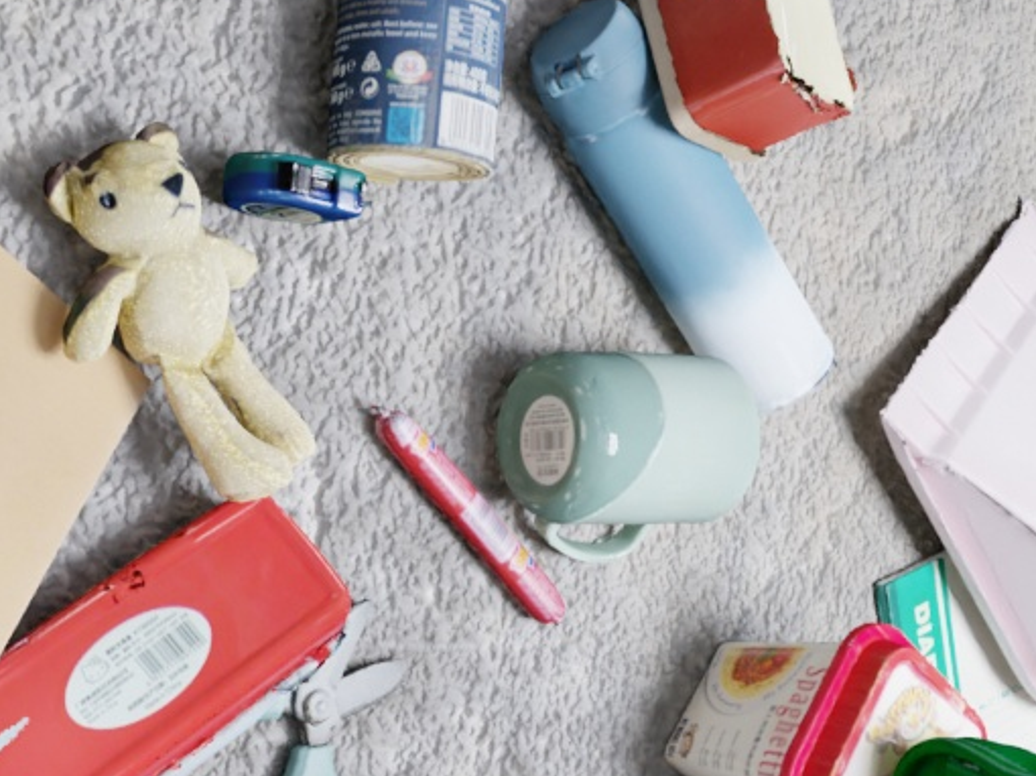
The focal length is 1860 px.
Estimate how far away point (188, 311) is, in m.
0.73
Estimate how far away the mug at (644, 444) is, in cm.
89.9
